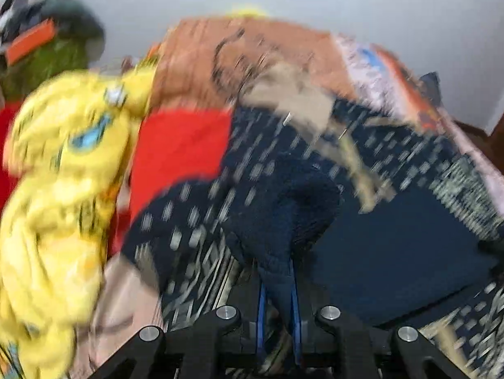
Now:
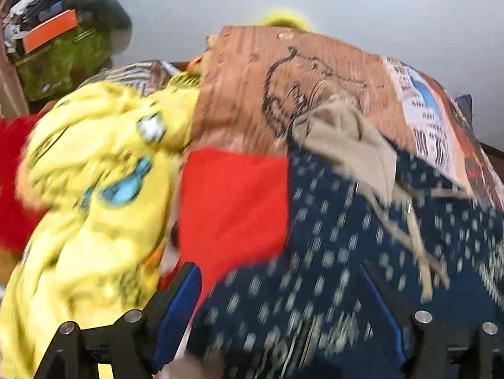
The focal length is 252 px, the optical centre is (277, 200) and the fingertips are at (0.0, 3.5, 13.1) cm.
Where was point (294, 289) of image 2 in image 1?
[226, 200]
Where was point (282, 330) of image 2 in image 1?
[208, 228]
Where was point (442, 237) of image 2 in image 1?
[380, 157]
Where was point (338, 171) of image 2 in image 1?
[274, 113]
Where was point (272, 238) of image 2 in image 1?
[209, 165]
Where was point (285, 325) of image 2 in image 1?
[212, 224]
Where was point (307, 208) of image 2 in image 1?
[242, 140]
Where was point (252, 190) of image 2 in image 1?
[196, 131]
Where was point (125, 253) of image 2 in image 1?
[85, 188]
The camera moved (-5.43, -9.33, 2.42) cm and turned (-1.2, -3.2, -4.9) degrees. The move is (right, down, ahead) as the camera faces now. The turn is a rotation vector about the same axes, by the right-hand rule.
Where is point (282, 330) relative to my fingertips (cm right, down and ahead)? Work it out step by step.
Same point in image 1: (208, 228)
Lens distortion: too large to triangulate
Depth: about 20.2 cm
Right of the camera: about 0.4 cm
Down from the camera: about 11.4 cm
From the fingertips = (right, down, depth) - fingertips = (0.4, 11.4, 20.2) - (0.0, 3.5, 13.1) = (0.4, 7.9, 7.1) cm
Between the fingers? no
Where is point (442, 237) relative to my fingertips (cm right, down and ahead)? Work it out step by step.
Same point in image 1: (380, 157)
Lens distortion: too large to triangulate
Depth: about 26.1 cm
Right of the camera: about 20.5 cm
Down from the camera: about 4.5 cm
From the fingertips = (right, down, depth) - fingertips = (20.5, 4.5, 26.1) - (0.0, 3.5, 13.1) = (20.5, 1.0, 13.0) cm
Between the fingers? no
